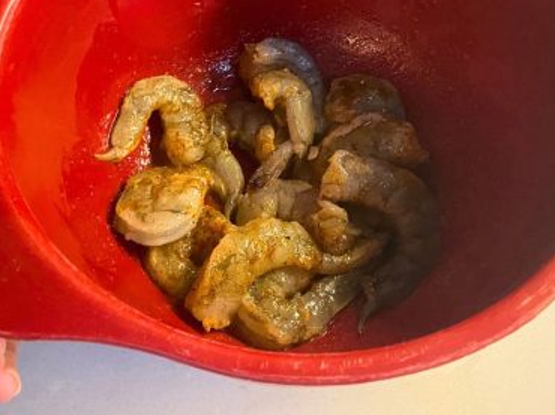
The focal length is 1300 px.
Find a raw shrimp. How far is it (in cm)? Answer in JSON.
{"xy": [399, 214], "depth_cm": 51.4}
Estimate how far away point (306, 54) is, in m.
0.565
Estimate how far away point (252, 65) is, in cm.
55.5
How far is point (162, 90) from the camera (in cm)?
54.0
